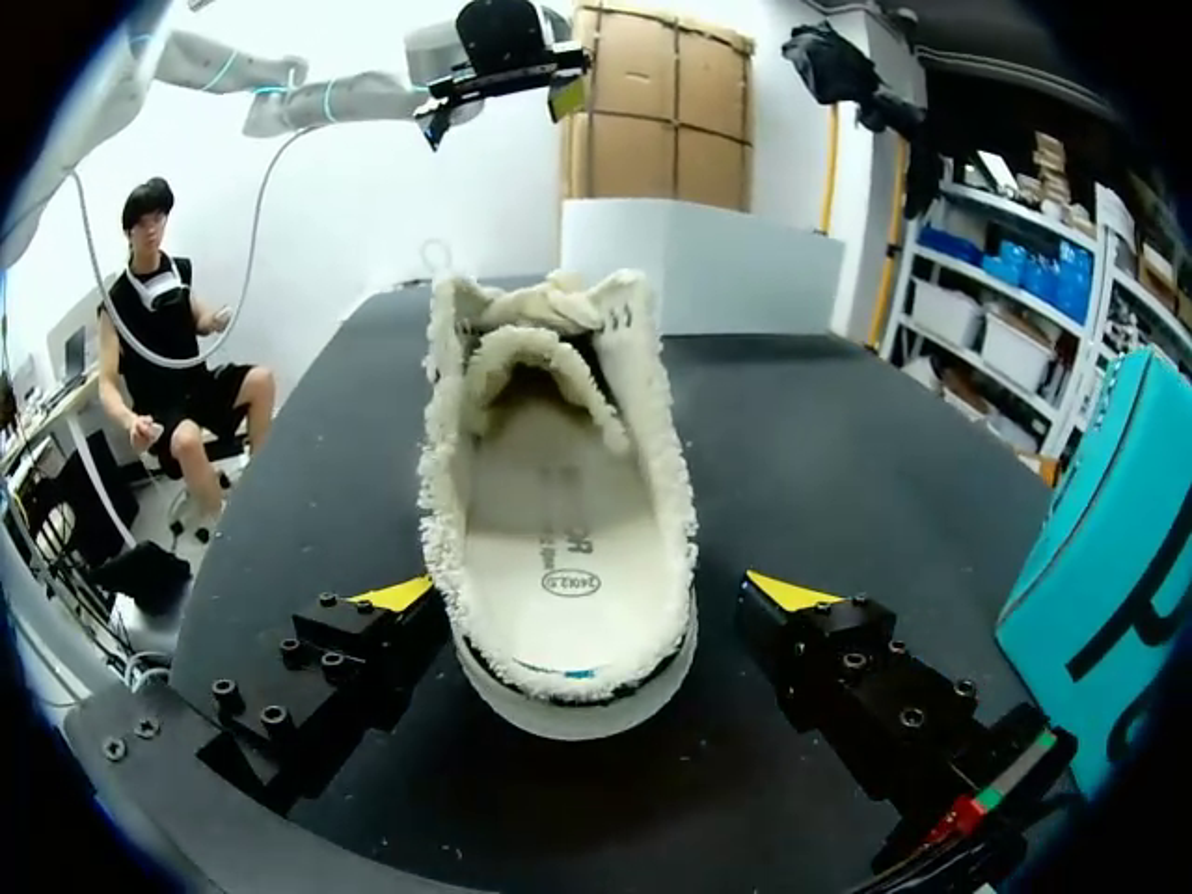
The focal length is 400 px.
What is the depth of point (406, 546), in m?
0.15
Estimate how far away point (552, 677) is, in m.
0.08
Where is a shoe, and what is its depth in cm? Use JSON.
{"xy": [555, 503], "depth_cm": 13.6}
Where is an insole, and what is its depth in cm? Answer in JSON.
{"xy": [565, 548], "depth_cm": 12.3}
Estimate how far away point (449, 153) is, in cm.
108.3
